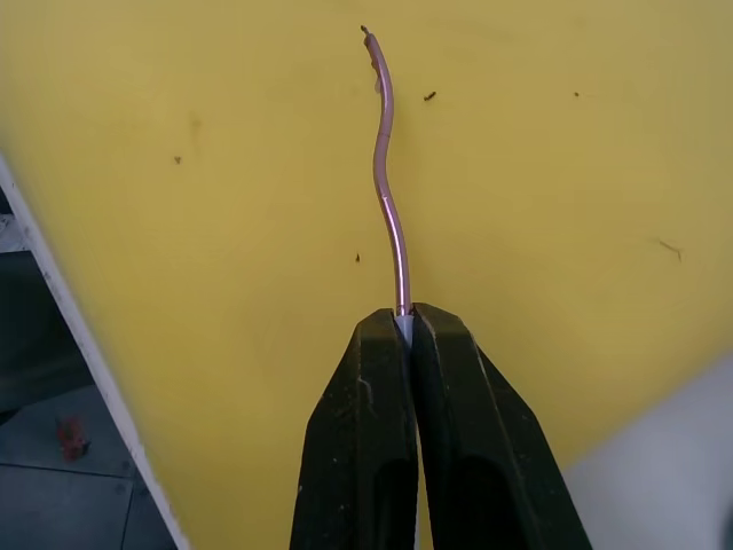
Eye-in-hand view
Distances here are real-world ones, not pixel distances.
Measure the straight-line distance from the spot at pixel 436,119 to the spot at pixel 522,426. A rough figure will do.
That's roughly 89 millimetres.
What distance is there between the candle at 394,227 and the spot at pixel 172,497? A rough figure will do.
They're about 83 millimetres apart.
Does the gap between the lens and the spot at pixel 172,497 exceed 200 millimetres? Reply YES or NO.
NO
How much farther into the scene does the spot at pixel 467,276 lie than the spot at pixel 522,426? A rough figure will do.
Roughly 52 millimetres farther from the camera.
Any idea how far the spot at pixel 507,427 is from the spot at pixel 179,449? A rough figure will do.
It's about 80 millimetres.
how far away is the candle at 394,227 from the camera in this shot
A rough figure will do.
113 millimetres or so.
